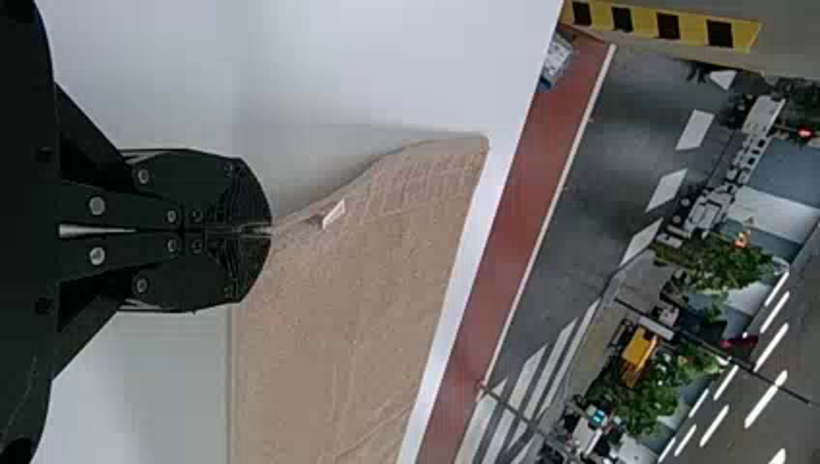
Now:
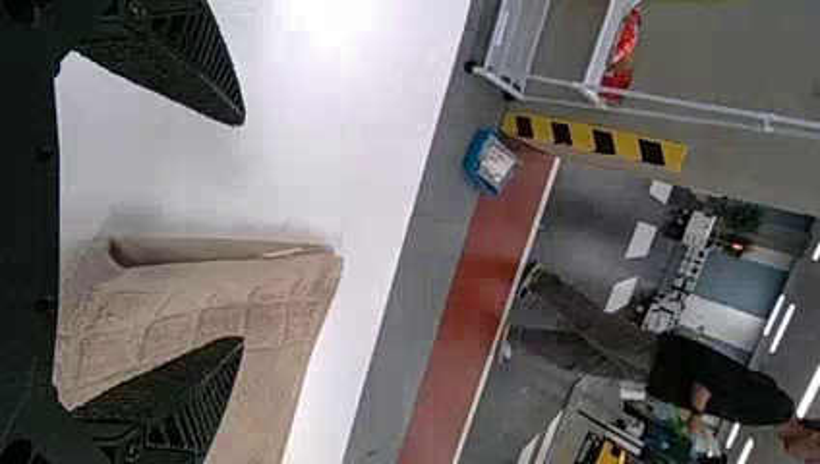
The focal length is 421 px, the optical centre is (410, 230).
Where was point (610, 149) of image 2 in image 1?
[674, 34]
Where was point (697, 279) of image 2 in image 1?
[752, 170]
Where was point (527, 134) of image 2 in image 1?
[584, 21]
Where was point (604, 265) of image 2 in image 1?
[652, 158]
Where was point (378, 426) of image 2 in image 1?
hidden
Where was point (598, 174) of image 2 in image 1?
[656, 63]
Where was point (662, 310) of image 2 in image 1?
[709, 203]
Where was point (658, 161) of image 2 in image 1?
[726, 43]
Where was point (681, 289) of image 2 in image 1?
[734, 181]
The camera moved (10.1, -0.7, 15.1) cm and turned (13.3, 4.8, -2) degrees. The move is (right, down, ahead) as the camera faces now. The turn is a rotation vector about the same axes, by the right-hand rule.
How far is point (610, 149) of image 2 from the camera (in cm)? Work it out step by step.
Same point in image 1: (674, 34)
Lens distortion: small
Corrected for the turn = (674, 34) rotated by (-13.3, -4.8, 2) degrees = (615, 156)
Shift in y = 156 - 149 = 7 px, too small to triangulate
Depth by eye ~ 176.1 cm
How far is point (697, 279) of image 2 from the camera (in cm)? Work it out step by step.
Same point in image 1: (752, 170)
Lens distortion: small
Corrected for the turn = (752, 170) rotated by (-13.3, -4.8, 2) degrees = (696, 280)
Shift in x = 696 - 697 = -1 px, too small to triangulate
Depth by eye ~ 1295.2 cm
